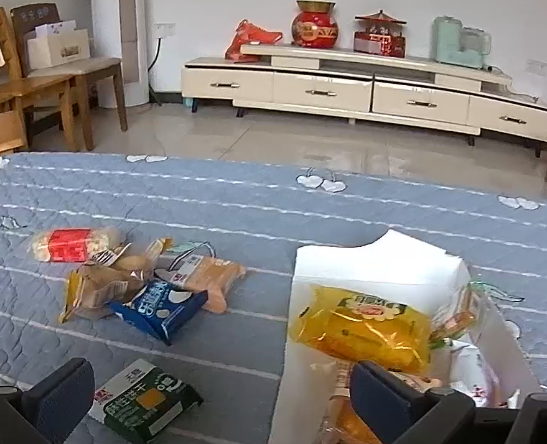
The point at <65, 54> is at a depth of 79.3in.
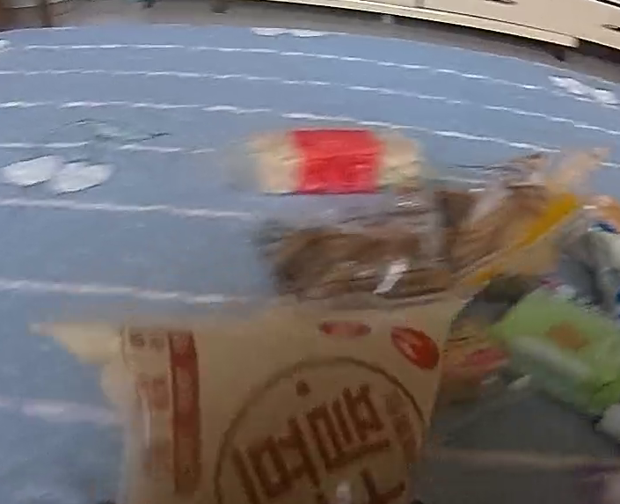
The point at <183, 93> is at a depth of 16.6in.
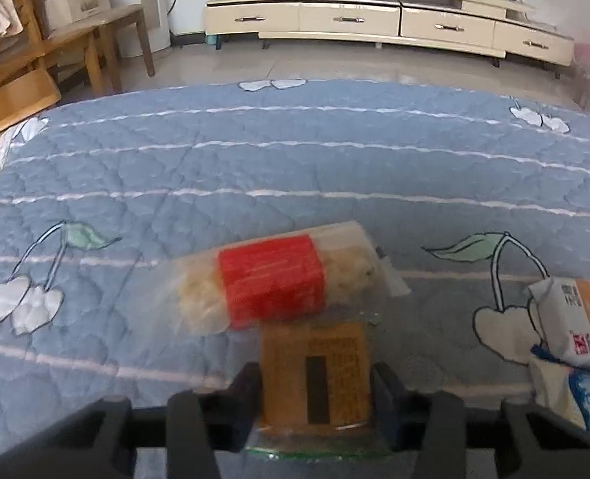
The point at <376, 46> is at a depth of 86.0in.
